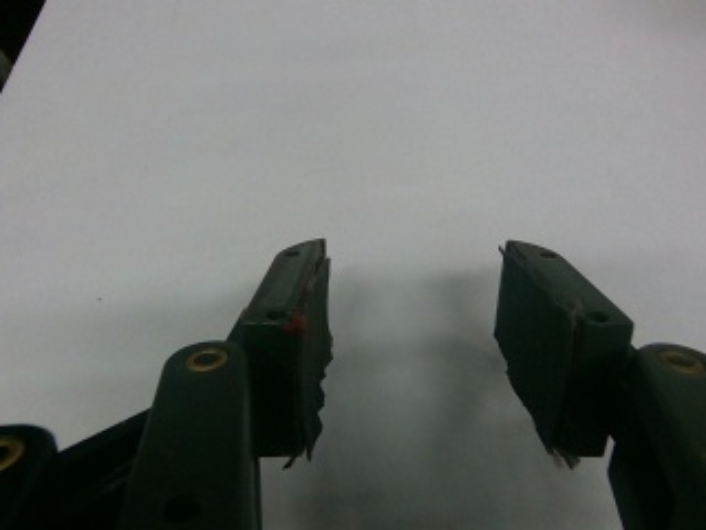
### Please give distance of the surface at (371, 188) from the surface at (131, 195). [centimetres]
I get 7.5 centimetres.

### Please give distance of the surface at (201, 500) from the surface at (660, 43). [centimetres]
I get 20.2 centimetres.

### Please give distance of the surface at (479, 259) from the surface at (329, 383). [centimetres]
I get 5.1 centimetres.

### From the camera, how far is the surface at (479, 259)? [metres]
Approximately 0.128 metres.

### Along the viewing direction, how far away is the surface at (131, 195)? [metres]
I'd say 0.150 metres.

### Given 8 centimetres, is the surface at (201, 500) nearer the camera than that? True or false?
true

